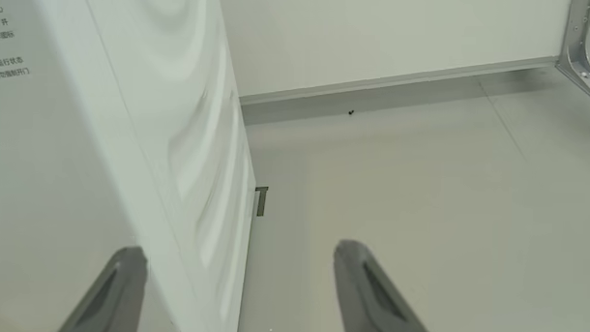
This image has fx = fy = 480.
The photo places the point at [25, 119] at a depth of 26.5 centimetres.
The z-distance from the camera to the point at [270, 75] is 91.9 centimetres.
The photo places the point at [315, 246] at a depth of 71.7 centimetres.
